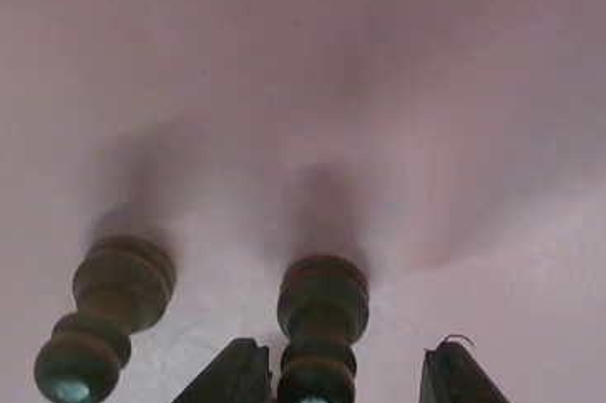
In image space from the wrist cam, does the gripper go up or down toward the pink tray at 322,15?
A: up
B: down
=> A
What forward advance puts the fingertips level with the pink tray at 322,15?
=> 21 millimetres
How much lateral travel brings the tool tip in line with the pink tray at 322,15?
=> left 5 millimetres
